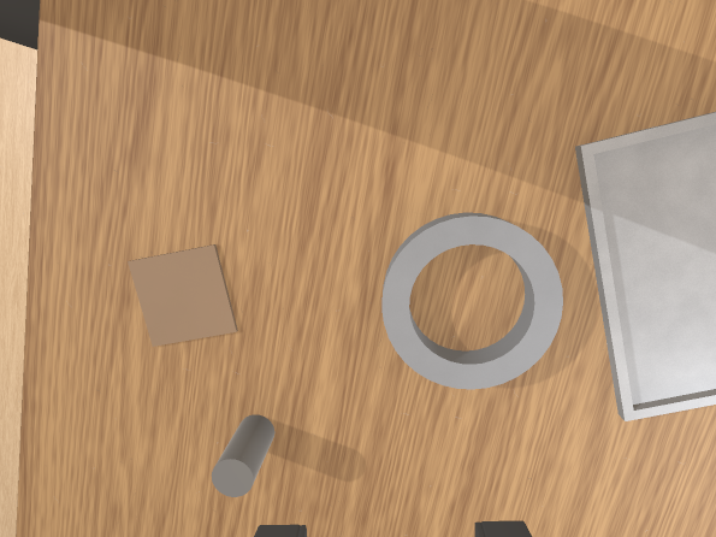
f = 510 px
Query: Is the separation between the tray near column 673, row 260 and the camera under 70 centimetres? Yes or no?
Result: Yes.
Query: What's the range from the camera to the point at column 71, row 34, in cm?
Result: The depth is 32.2 centimetres.
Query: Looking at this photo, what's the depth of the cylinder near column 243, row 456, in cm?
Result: Close to 31.4 centimetres.
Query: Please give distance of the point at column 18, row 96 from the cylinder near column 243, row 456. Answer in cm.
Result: roughly 122.6 centimetres
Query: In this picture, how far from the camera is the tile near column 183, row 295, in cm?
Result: About 34.7 centimetres from the camera.
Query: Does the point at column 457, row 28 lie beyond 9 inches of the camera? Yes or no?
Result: Yes.
